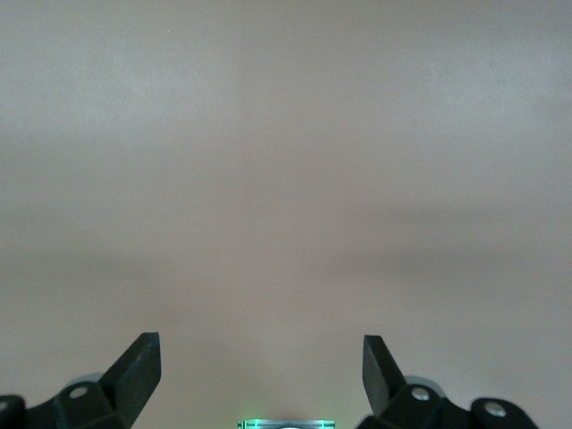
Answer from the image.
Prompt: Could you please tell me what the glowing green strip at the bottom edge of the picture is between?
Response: The glowing green strip is between the two black gripper fingers.

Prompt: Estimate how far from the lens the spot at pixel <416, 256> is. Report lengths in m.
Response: About 0.598 metres

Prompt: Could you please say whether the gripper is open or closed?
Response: It is open.

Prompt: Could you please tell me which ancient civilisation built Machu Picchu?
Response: Machu Picchu was built by the Inca civilisation.

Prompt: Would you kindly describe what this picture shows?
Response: It shows two black gripper fingers and a glowing green strip at the bottom edge, in front of a plain, softly lit greyish-beige surface.

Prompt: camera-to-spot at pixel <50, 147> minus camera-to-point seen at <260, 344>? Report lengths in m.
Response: About -0.086 metres

